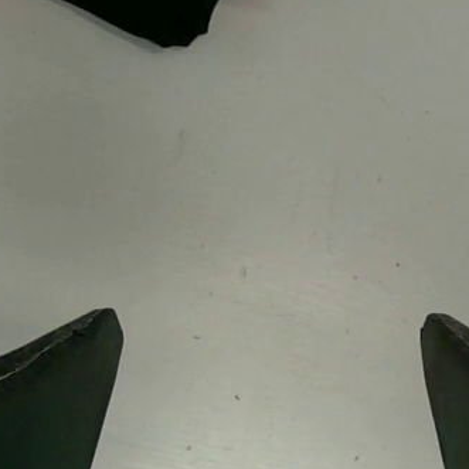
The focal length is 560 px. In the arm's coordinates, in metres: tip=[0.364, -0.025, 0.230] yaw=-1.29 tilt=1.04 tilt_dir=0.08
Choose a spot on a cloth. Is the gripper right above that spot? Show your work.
Cloth: pixel (162, 3)
Spot straight below the gripper: (174, 327)
Gap right in the picture ≈ -0.017 m
Gap up in the picture ≈ 0.201 m
Picture right, in the arm's axes = (cos(yaw), sin(yaw)) = (cos(-1.29), sin(-1.29)) = (0.277, -0.961)
Picture up, in the arm's axes = (-sin(yaw), cos(yaw)) = (0.961, 0.277)
Move = gap right · picture right + gap up · picture up = -0.017 · (0.277, -0.961) + 0.201 · (0.961, 0.277) = (0.188, 0.072) m
Goal = tip + move = (0.364, -0.025) + (0.188, 0.072) = (0.552, 0.047) m
Distance to move = √(0.188² + 0.072²) = 0.201 m
Lined up (within 0.02 m)? 0.201 ≥ 0.02, so no
